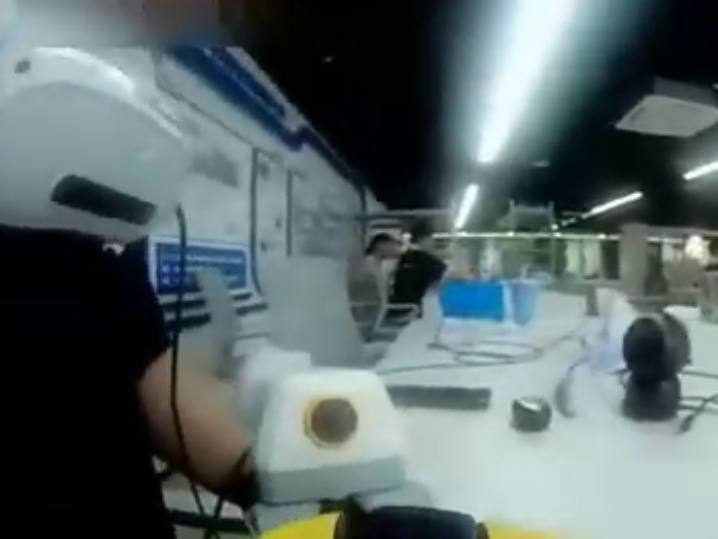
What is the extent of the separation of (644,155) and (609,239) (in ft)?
3.846

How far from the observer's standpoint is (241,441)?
0.303m

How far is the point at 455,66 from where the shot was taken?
3.146 meters

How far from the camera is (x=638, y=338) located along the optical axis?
457 millimetres

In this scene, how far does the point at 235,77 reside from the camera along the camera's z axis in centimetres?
252.8

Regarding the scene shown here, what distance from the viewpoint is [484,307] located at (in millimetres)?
1381

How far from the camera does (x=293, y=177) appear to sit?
11.893 ft

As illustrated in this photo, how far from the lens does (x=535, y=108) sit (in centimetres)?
370.2

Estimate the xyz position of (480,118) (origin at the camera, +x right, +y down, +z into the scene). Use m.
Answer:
(1.145, -1.519, 4.008)

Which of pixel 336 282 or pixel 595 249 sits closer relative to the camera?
pixel 336 282

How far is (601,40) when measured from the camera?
241.7 centimetres

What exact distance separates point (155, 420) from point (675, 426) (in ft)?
1.813

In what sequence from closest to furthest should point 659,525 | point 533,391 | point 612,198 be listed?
point 659,525, point 533,391, point 612,198

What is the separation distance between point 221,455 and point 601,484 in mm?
322

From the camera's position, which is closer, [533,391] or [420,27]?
[533,391]

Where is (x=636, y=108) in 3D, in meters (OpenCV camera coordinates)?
(2.277, -1.461, 2.979)

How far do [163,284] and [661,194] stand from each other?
5077mm

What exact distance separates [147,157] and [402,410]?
483 millimetres

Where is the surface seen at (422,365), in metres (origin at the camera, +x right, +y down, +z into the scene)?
(0.125, 0.189, 0.840)

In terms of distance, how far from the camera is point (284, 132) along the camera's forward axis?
3.436 m

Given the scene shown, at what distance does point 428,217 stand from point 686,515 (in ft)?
18.046

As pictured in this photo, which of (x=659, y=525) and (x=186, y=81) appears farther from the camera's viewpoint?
(x=186, y=81)

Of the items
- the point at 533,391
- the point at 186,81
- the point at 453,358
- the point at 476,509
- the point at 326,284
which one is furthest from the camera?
the point at 186,81
